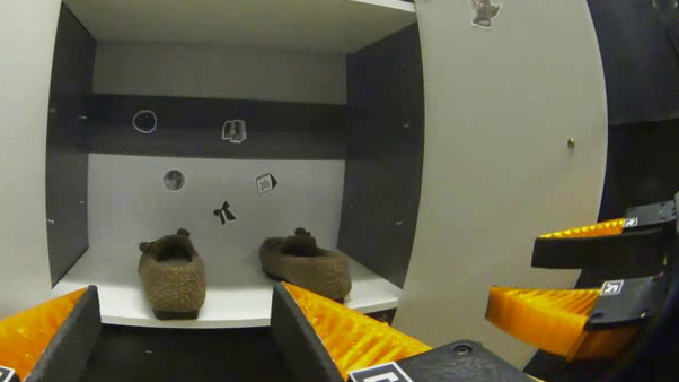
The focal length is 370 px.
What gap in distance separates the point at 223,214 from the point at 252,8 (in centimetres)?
39.7

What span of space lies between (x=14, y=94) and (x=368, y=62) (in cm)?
52.7

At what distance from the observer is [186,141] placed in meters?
0.567

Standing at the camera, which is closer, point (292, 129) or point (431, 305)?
point (431, 305)

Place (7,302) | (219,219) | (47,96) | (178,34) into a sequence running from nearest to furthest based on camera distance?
(7,302)
(47,96)
(178,34)
(219,219)

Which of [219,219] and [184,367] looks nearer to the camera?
[184,367]

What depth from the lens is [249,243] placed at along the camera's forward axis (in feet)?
2.123

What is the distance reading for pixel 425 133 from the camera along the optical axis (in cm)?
45.9

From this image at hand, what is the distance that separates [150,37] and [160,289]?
0.453 metres

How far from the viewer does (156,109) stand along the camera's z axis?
532 mm

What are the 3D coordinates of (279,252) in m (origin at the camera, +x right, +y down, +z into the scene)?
(-0.080, 0.099, 0.501)

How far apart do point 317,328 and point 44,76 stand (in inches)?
14.30

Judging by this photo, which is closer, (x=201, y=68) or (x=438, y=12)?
(x=438, y=12)

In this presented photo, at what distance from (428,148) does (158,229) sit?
1.523 feet

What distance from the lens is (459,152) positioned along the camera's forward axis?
40.5 centimetres

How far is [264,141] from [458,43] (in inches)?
15.22

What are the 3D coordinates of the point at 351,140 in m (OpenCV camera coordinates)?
(0.023, -0.101, 0.656)

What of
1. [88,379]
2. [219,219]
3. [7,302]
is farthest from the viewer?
[219,219]

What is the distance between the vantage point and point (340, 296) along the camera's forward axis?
42.7 cm

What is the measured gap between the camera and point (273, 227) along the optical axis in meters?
0.660

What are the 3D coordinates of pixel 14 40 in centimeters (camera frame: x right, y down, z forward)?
(-25.3, -13.4, 17.4)

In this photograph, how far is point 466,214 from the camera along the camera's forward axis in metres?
0.396

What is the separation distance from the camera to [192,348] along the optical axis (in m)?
0.552
